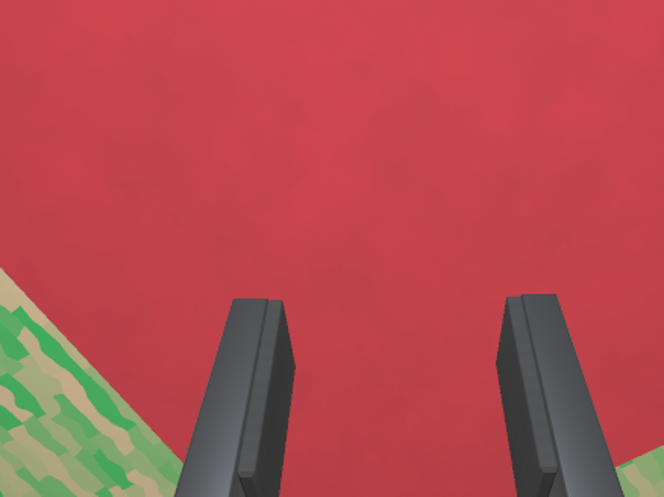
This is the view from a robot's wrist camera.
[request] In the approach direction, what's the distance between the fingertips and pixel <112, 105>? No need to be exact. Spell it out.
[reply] twenty-eight centimetres
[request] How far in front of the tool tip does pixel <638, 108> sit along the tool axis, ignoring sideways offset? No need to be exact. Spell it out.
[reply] twenty-seven centimetres
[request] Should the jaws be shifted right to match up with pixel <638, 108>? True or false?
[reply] true
